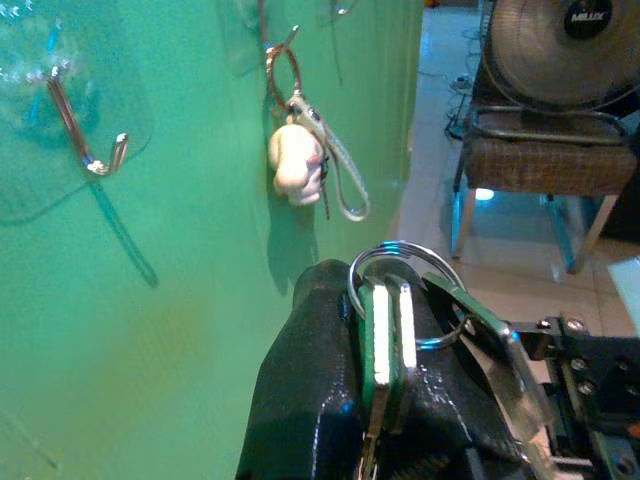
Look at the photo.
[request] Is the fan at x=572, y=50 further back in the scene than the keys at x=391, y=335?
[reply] yes
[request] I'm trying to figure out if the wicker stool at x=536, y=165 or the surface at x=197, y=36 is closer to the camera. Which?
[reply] That would be the surface at x=197, y=36.
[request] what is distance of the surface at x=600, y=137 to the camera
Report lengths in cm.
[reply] 87.5cm.
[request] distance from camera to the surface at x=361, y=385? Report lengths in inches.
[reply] That's 2.4in.
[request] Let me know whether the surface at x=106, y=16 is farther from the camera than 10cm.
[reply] yes
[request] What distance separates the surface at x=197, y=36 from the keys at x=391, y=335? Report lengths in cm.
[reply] Looks like 24.5cm.
